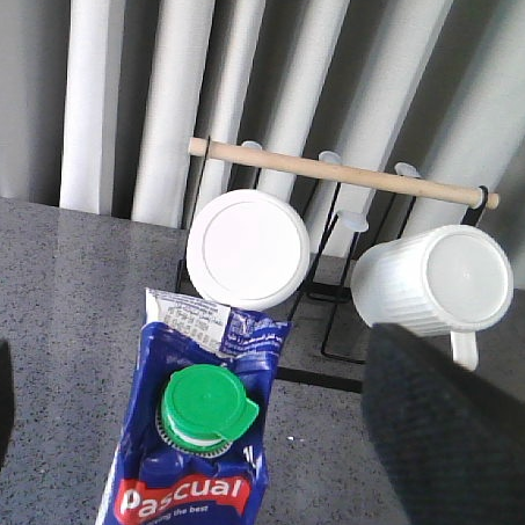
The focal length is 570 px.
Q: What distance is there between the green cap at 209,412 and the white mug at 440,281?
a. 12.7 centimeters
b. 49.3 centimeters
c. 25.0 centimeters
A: c.
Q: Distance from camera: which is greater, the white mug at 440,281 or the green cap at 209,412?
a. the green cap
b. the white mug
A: b.
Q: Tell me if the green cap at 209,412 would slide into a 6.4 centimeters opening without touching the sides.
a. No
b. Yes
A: b.
